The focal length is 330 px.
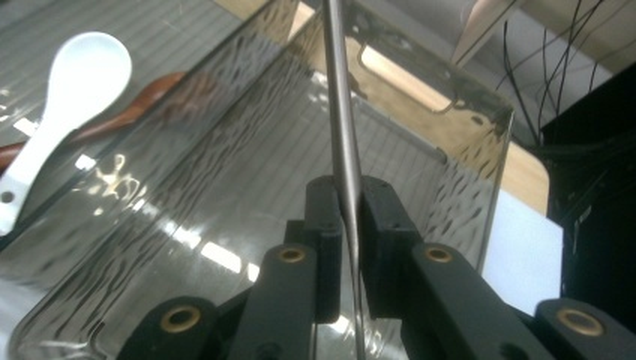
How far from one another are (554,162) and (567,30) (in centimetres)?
48.2

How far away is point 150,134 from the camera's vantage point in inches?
6.26

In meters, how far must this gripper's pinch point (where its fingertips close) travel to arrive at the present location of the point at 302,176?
0.136

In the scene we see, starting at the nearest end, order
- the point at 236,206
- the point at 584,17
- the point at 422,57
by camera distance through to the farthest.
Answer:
the point at 236,206 → the point at 422,57 → the point at 584,17

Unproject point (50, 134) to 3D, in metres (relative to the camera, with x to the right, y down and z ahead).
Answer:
(-0.154, -0.026, 0.186)

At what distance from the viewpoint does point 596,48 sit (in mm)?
1168

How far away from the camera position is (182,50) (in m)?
0.259

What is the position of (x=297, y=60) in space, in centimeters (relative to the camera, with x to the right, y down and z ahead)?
(-1.5, -9.0, 24.4)

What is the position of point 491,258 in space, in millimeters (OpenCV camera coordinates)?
(145, 66, 271)

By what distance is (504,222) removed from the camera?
11.49 inches

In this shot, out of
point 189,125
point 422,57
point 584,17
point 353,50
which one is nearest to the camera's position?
point 189,125

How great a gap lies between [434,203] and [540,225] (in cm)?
11.9

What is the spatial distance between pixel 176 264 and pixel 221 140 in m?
0.081

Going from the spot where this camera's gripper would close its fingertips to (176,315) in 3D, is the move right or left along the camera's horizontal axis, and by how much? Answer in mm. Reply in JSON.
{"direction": "left", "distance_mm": 33}

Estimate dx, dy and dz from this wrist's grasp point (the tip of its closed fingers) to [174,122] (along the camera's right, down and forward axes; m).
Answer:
(-0.086, -0.038, 0.064)

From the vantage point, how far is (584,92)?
1269 mm

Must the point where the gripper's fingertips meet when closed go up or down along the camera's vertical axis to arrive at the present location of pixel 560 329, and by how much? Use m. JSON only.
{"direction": "down", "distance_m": 0.018}

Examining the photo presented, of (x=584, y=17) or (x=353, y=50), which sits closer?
(x=353, y=50)

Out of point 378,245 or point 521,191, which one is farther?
point 521,191

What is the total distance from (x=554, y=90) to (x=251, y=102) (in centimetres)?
162.0

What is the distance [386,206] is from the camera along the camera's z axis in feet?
0.281

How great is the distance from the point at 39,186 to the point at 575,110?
4.703 ft

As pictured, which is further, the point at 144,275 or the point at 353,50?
the point at 353,50

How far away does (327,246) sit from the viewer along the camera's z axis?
7.6cm

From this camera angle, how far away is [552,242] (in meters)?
0.300

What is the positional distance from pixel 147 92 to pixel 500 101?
0.251 meters

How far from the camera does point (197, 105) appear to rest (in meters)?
0.192
